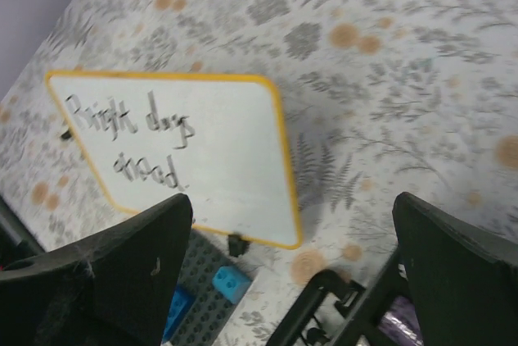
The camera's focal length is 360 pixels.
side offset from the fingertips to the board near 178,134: left 12.0 cm
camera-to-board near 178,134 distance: 37.1 cm
